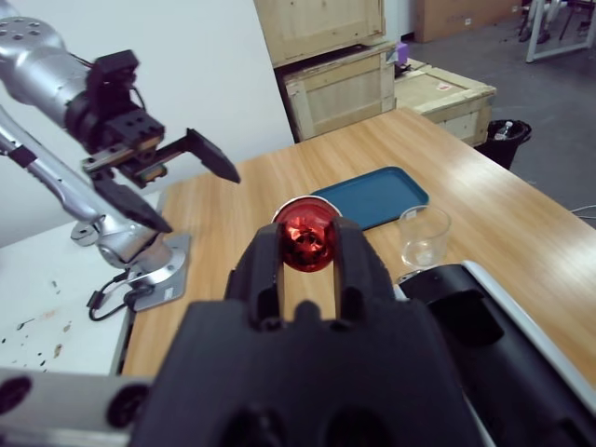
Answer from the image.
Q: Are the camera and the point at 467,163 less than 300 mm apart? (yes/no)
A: No
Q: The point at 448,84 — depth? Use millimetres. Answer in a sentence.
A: The estimated depth of the point at 448,84 from the camera is 1305 mm.
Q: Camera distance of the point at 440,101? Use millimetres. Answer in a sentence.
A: The photo places the point at 440,101 at a depth of 1196 mm.
